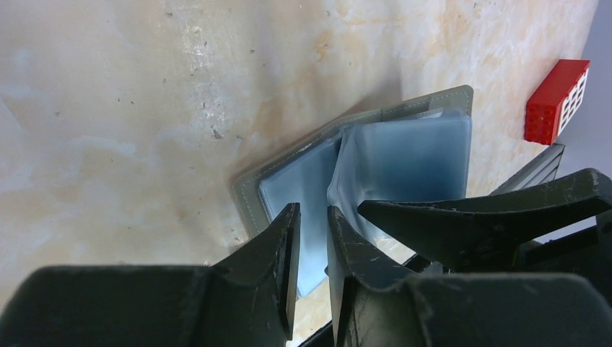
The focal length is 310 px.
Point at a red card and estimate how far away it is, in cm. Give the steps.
Pixel: (557, 102)
Edge pixels: (527, 141), (584, 60)
Span in the image = sqrt((584 - 527)^2 + (141 - 60)^2) = 99 px
Actual span ≈ 12.0 cm
Distance = focal length * actual span / span in the image = 310 * 12.0 / 99 = 37.6 cm
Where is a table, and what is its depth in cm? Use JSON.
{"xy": [144, 108], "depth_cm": 11.8}
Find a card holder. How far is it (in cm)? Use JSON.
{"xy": [404, 155], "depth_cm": 18.6}
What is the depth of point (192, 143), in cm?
13.4
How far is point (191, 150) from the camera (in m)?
0.135
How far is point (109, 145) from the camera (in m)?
0.115
